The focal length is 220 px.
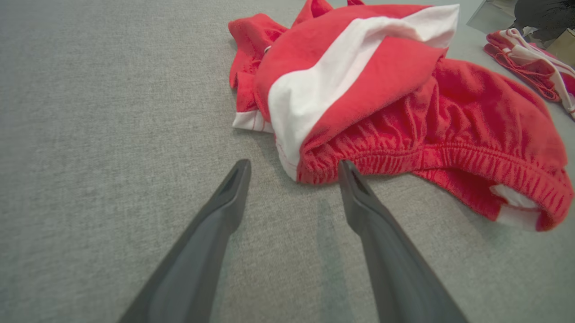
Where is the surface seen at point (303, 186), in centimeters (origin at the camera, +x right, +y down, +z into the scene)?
(0.9, 1.8, 12.6)

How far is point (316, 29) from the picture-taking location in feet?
0.411

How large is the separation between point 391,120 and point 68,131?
0.585ft

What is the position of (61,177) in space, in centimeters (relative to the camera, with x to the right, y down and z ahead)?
(-10.9, 1.1, 10.1)

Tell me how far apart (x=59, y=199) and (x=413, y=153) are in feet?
0.610

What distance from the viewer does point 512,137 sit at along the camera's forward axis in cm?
11.9

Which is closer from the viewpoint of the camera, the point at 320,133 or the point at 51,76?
the point at 320,133

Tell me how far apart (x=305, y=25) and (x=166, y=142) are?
0.106 metres

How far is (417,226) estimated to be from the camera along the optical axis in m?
0.129

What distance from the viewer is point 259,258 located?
102 millimetres

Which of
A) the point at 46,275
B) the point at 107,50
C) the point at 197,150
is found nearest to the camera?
the point at 46,275

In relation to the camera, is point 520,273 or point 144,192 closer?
point 144,192

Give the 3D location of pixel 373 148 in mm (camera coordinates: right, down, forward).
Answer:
(48, -4, 121)

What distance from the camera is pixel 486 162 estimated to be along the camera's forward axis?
12.4 centimetres

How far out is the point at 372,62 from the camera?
117 mm

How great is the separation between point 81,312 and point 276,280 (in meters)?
0.076

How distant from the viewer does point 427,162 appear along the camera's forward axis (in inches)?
5.69

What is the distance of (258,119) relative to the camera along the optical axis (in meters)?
0.132

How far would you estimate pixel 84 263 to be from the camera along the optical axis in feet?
0.280

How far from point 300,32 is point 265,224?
109 millimetres

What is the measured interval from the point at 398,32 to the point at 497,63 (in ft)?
1.092

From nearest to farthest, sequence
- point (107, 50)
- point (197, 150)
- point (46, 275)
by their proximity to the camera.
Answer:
point (46, 275) < point (197, 150) < point (107, 50)

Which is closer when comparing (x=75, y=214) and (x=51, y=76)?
(x=75, y=214)
